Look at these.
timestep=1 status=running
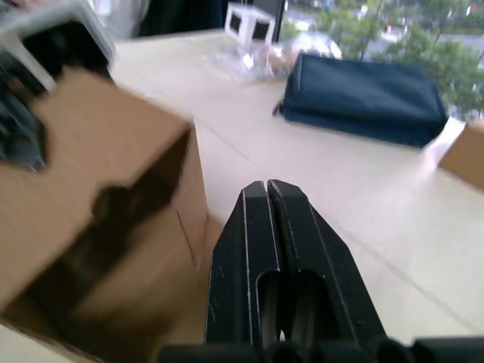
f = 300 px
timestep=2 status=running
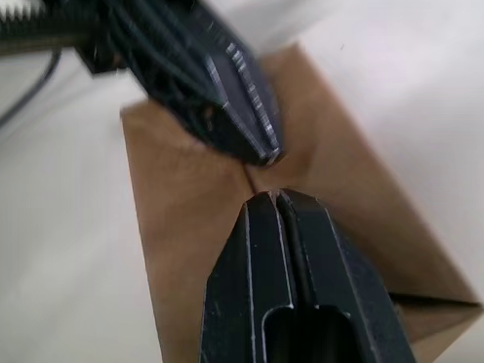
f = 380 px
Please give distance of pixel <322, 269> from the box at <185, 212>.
Straight line: 0.061 meters.
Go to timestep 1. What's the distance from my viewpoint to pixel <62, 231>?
Estimated at 0.119 meters.
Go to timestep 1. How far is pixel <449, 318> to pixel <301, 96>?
approx 0.299 meters
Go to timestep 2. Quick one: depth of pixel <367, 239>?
0.090 meters from the camera.
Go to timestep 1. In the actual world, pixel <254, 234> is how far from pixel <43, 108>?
Best guess: 0.152 meters.
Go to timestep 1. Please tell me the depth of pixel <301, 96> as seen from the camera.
The camera is 0.409 meters from pixel <301, 96>.
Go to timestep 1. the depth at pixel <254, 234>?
0.068 meters, roughly.
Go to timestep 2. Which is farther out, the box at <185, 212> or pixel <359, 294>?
The box at <185, 212> is further away.
